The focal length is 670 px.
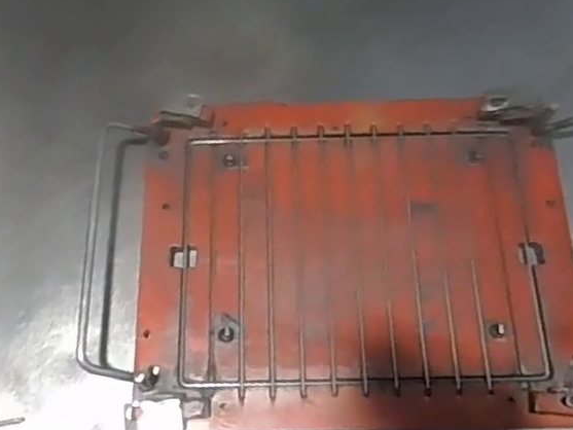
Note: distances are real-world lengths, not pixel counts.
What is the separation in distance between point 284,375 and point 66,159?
0.776 feet

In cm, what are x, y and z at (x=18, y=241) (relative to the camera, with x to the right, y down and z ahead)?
(-19.8, 1.9, 48.5)

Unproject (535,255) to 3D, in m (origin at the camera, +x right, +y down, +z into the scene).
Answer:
(0.174, 0.028, 0.470)

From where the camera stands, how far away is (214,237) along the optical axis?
0.47 meters

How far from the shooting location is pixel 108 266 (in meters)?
0.47

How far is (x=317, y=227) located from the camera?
18.78 inches

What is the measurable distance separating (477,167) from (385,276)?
0.11 m

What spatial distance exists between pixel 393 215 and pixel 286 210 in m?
0.08

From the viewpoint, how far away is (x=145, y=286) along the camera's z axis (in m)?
0.46

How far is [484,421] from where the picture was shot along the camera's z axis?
0.43 m

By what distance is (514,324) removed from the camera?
45.1 cm

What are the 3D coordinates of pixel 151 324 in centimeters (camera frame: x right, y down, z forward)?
(-9.2, 7.5, 45.0)

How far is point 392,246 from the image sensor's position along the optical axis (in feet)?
1.54

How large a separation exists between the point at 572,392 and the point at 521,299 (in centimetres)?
6.8

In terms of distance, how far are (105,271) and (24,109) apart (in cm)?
15.8

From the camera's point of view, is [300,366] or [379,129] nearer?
[300,366]

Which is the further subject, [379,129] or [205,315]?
[379,129]

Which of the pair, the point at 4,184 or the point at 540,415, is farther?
the point at 4,184

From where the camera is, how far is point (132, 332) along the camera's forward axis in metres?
0.45

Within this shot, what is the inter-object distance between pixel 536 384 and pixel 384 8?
312 mm

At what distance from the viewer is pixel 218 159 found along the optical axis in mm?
493
